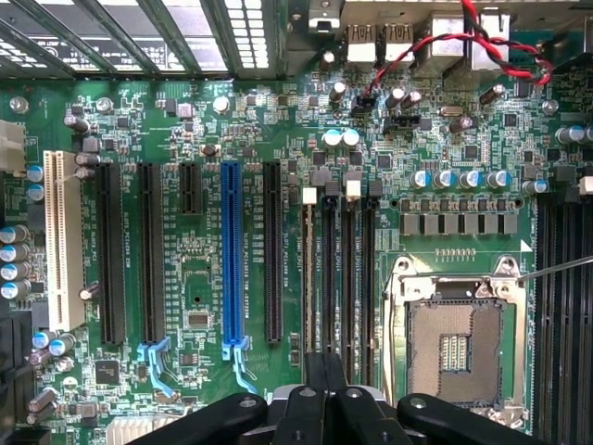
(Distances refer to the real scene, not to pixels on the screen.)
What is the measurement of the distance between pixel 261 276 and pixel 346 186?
64 millimetres

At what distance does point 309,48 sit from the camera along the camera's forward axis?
18.6 cm

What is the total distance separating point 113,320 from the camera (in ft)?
0.595

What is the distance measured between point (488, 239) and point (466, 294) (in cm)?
3.2

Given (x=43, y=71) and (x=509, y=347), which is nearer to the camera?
(x=43, y=71)

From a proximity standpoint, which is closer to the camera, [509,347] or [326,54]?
[326,54]

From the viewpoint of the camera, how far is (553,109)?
191mm

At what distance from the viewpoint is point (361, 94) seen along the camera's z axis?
172mm

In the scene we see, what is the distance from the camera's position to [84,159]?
0.174 meters

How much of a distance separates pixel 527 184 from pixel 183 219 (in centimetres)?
18.1

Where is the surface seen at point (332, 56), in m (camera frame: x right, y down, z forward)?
(0.018, -0.083, 0.176)

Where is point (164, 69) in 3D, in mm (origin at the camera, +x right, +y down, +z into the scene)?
(-65, -78, 179)

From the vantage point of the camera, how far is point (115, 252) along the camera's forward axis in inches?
7.25

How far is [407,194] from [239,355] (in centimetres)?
11.8

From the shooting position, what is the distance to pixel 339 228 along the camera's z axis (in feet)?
0.625

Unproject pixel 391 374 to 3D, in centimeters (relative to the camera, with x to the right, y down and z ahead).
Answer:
(5.1, 7.9, 19.4)

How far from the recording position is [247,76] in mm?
185

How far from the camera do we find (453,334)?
7.63 inches

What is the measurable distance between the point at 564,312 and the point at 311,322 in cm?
13.6

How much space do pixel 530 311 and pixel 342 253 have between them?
10.8cm
